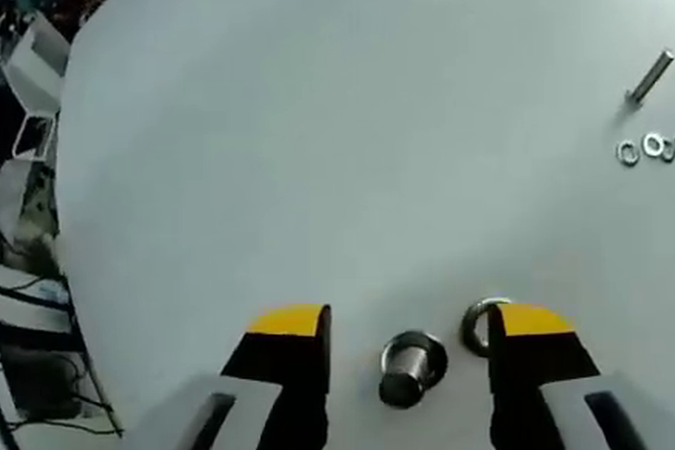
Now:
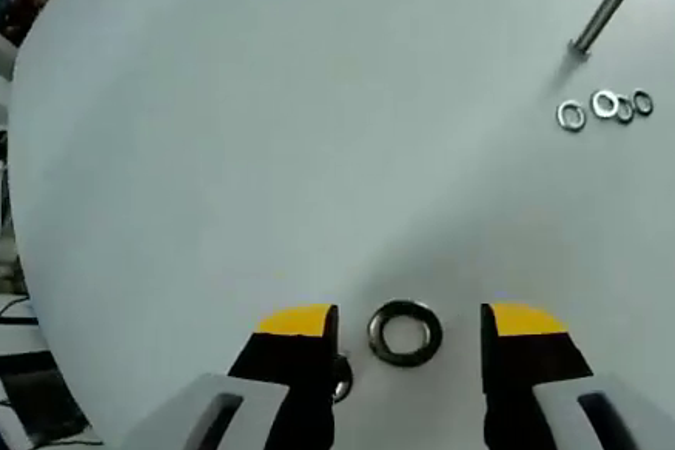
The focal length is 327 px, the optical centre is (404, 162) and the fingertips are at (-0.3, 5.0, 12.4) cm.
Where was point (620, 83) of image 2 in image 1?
[665, 128]
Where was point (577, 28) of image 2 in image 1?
[632, 82]
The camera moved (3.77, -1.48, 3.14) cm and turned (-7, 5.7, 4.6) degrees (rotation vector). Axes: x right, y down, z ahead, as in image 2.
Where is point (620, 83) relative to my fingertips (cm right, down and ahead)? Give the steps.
Match in image 1: (665, 128)
Lens distortion: noticeable, but triangulation still works here
Without the rotation = (665, 128) rotated by (7, -5.7, -4.6) degrees = (616, 72)
Shift in y = 72 - 83 = -11 px
Pixels from centre = 72 - 162 = -90 px
Depth = (focal length · move down - pixels from centre · move ahead) / shift = (327 · (-1.48) - (-90) · 3.14) / (-11) = (-483.96 - (-282.6)) / (-11) = -201.36 / (-11) = 18.3 cm
Right of the camera ≈ 14.7 cm
Down from the camera ≈ -5.4 cm
Offset = (right, down, depth) - fingertips = (14.7, -5.4, 18.3) - (-0.3, 5.0, 12.4) = (15.0, -10.4, 5.9) cm
If I closed now, would that point be between the fingertips? no
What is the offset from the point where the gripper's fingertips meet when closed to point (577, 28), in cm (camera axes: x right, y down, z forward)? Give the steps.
Match in image 1: (632, 82)
Lens distortion: too large to triangulate
Depth by eye ≈ 19.0 cm
Right of the camera ≈ 12.0 cm
Down from the camera ≈ -9.3 cm
Offset = (right, down, depth) - fingertips = (12.0, -9.3, 19.0) - (-0.3, 5.0, 12.4) = (12.3, -14.3, 6.6) cm
If I closed now, would that point be between the fingertips? no
